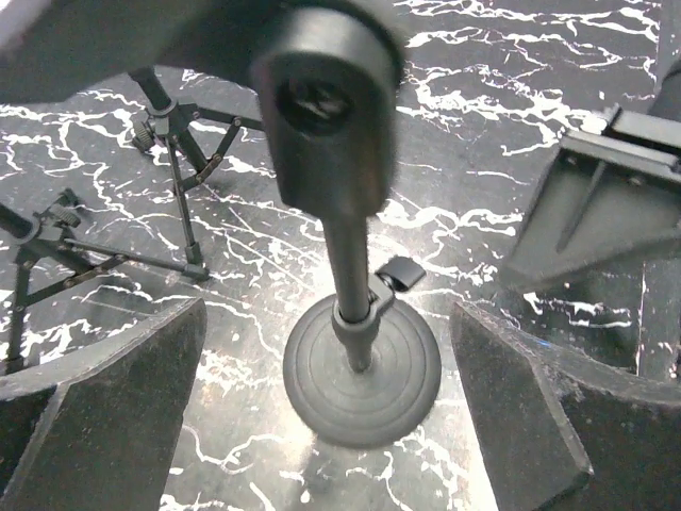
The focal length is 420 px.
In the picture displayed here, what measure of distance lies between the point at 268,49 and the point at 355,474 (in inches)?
11.20

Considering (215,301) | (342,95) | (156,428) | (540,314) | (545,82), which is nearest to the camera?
(342,95)

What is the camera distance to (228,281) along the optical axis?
354 mm

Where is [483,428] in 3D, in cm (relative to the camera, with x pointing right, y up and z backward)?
(4.2, -4.8, -11.6)

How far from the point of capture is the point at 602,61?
413 millimetres

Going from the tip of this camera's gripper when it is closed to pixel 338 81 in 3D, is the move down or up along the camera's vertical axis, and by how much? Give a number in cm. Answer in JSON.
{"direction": "up", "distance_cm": 4.5}

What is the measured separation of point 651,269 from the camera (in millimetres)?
322

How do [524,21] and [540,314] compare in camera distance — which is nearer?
[540,314]

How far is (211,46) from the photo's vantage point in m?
0.067

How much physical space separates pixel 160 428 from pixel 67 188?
37.3 centimetres

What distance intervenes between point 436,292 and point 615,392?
0.872ft

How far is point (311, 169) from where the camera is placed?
77 millimetres

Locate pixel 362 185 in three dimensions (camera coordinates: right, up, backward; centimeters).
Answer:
(0.6, 1.4, -7.9)

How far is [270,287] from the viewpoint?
0.348 m

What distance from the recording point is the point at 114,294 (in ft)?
1.182

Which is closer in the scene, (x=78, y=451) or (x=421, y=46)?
(x=78, y=451)

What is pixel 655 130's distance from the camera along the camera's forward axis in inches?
7.47

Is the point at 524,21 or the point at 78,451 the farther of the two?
the point at 524,21

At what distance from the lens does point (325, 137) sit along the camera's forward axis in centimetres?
7.1

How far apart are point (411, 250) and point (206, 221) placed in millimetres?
186

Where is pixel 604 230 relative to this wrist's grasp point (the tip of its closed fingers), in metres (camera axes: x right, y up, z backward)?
(0.135, 0.032, -0.052)

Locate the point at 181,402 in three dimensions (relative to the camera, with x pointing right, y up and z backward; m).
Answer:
(-0.046, -0.044, -0.127)

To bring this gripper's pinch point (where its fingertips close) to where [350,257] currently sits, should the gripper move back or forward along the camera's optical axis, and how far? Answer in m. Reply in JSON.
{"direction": "back", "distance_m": 0.028}

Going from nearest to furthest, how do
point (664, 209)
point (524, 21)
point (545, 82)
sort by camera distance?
point (664, 209)
point (545, 82)
point (524, 21)

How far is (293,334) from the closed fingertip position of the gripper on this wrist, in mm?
186

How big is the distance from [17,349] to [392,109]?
379 mm

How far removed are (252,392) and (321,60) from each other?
0.289 meters
